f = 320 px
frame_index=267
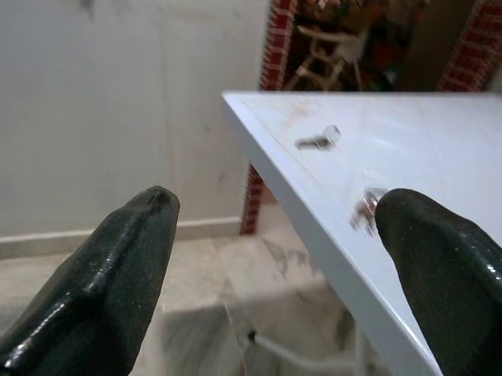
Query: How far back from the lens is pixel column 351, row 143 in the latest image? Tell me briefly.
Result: Somewhere near 45.3 centimeters.
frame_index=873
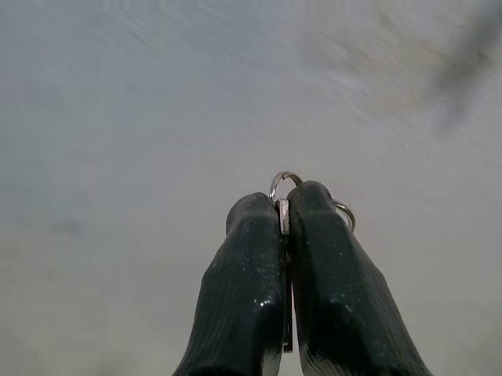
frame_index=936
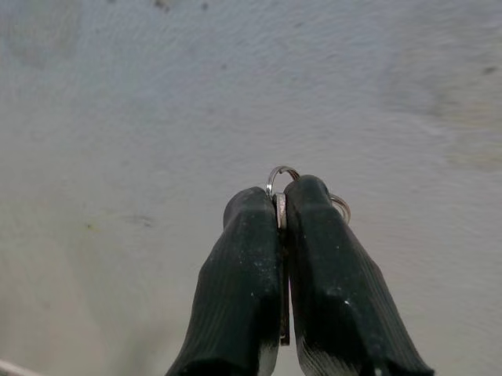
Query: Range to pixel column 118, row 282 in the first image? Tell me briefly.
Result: It's roughly 6.1 centimeters from the lens.
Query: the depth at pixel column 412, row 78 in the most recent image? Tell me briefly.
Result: It's about 16.8 centimeters away.
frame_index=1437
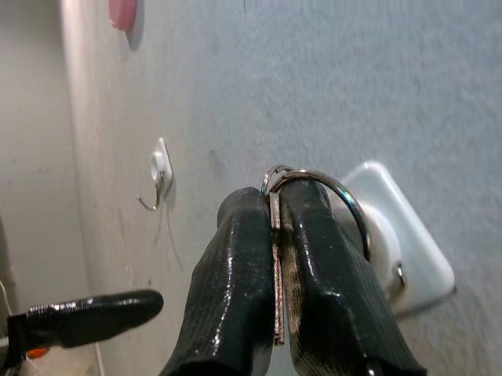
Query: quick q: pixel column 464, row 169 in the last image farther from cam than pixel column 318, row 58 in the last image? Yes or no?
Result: no
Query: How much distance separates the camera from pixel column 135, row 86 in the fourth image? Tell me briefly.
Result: 34.2 centimeters from the camera.
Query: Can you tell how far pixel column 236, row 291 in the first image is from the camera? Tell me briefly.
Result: The camera is 104.7 centimeters from pixel column 236, row 291 in the first image.
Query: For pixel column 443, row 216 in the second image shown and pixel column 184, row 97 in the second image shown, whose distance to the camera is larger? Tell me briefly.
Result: Pixel column 443, row 216 in the second image shown sits farther back.
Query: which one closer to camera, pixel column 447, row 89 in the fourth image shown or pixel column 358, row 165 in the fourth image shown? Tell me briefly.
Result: That would be pixel column 447, row 89 in the fourth image shown.
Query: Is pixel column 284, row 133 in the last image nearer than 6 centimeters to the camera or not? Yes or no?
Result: no
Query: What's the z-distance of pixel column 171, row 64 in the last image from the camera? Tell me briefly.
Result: The camera is 23.9 centimeters from pixel column 171, row 64 in the last image.
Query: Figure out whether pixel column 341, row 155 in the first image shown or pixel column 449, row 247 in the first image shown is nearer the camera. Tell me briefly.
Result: Pixel column 449, row 247 in the first image shown, it seems.
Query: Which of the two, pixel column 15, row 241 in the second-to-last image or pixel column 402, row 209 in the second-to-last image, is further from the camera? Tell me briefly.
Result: My answer is pixel column 15, row 241 in the second-to-last image.
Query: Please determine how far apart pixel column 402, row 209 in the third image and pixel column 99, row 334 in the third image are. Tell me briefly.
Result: Roughly 44.6 centimeters.
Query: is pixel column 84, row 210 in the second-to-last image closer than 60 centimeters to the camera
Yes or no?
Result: yes
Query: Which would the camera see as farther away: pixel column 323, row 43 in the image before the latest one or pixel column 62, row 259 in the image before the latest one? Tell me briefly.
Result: Pixel column 62, row 259 in the image before the latest one is the farther one.
